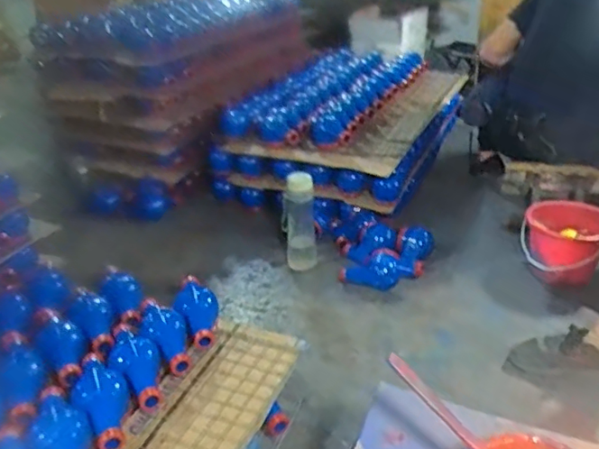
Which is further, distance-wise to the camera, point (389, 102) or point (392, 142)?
point (389, 102)

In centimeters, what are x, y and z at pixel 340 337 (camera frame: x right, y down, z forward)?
(9.8, 26.9, 131.4)

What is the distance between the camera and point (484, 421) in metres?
0.688

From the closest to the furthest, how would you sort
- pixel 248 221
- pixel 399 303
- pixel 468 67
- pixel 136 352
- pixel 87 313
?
pixel 136 352
pixel 87 313
pixel 399 303
pixel 248 221
pixel 468 67

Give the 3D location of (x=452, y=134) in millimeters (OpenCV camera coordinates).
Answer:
(602, -353, 2174)

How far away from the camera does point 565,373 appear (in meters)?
1.111

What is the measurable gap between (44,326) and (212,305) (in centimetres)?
32.5

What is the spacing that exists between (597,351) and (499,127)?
2.351 feet

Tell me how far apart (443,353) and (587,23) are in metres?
0.921

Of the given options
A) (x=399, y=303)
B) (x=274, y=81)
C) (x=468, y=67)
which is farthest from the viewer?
(x=468, y=67)

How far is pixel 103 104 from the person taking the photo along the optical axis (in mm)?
1677

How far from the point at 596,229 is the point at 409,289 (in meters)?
0.500

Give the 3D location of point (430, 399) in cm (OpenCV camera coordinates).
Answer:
(14.6, 19.6, 61.6)

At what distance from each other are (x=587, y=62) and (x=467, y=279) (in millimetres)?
648

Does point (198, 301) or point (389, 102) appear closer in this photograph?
point (198, 301)

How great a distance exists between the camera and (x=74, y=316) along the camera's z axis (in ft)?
3.732

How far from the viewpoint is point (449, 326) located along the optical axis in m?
1.334

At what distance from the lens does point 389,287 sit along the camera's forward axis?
140.5 cm

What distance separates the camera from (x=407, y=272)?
1408mm

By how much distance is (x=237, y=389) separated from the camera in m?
1.035

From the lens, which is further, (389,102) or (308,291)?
(389,102)

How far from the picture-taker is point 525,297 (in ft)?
4.956

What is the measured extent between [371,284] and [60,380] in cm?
74.7
